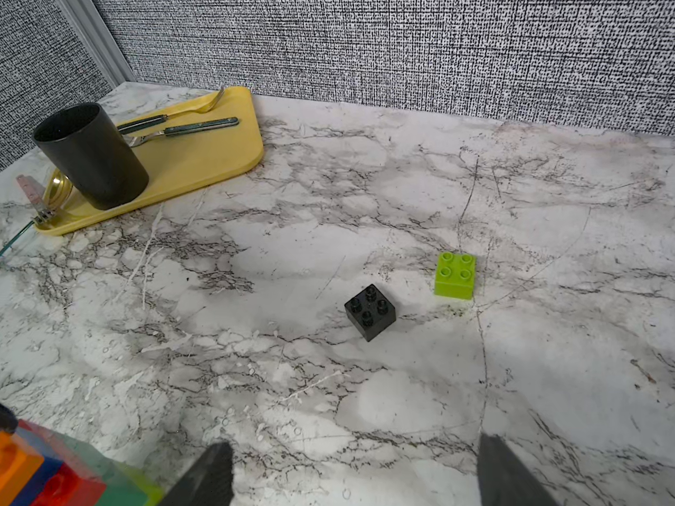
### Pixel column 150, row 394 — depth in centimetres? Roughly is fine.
About 31cm.

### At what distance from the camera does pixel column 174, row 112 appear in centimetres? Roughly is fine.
About 61cm.

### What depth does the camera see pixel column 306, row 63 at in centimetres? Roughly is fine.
About 57cm.

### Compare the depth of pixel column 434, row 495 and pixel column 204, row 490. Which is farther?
Pixel column 434, row 495.

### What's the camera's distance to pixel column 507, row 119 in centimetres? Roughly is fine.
About 45cm.

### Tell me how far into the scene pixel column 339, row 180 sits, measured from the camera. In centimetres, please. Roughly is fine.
About 44cm.

